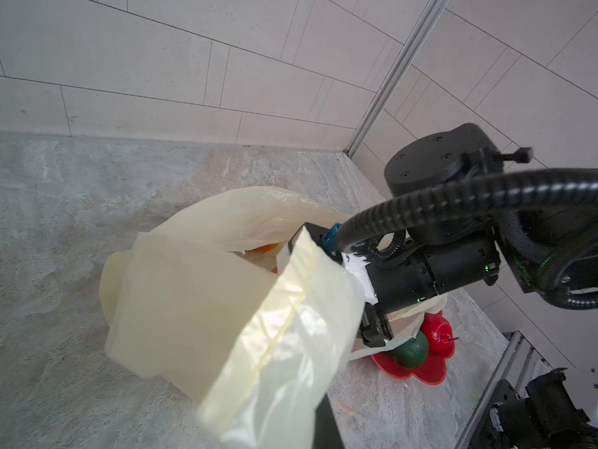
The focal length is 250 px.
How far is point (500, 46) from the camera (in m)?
0.624
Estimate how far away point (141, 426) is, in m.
0.258
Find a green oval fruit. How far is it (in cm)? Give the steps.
Location: (410, 354)
Opposite edges: (397, 363), (428, 342)
Apparent size = √((428 - 397)² + (363 - 342)²) = 37 px
Physical size ≈ 5.7 cm
Distance = focal length × physical size / apparent size = 250 × 5.7 / 37 = 38.5 cm
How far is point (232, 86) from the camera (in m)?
0.560
